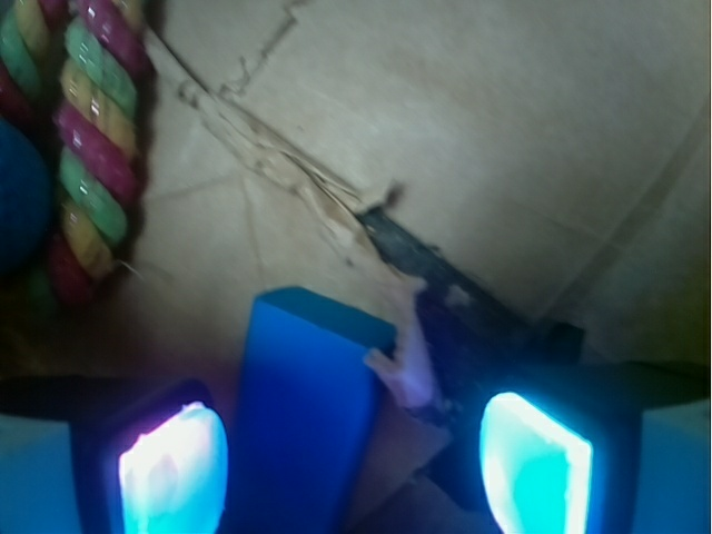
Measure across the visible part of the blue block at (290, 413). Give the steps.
Physical size ≈ 3.3 cm
Opposite edges: (239, 404), (371, 429)
Apparent size = sqrt((371 - 239)^2 + (429 - 404)^2) = 134 px
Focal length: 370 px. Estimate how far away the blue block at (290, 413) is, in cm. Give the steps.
Depth = focal length * physical size / apparent size = 370 * 3.3 / 134 = 9.1 cm
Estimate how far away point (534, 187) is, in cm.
8.2
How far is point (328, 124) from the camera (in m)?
0.090
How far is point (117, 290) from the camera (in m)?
0.110
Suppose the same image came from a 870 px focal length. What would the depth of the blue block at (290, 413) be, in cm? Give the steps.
Depth = focal length * physical size / apparent size = 870 * 3.3 / 134 = 21.4 cm
